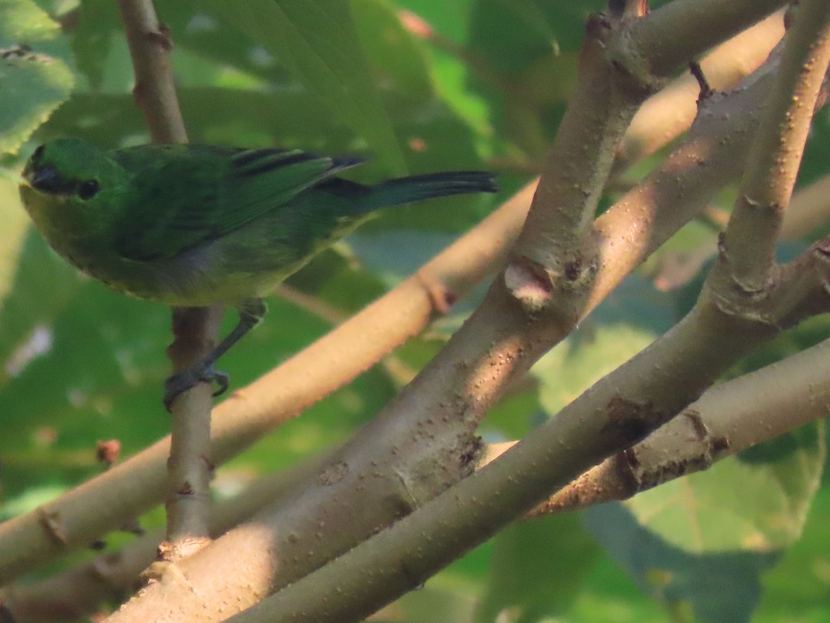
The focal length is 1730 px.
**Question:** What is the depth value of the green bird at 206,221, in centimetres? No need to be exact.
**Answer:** 48 cm

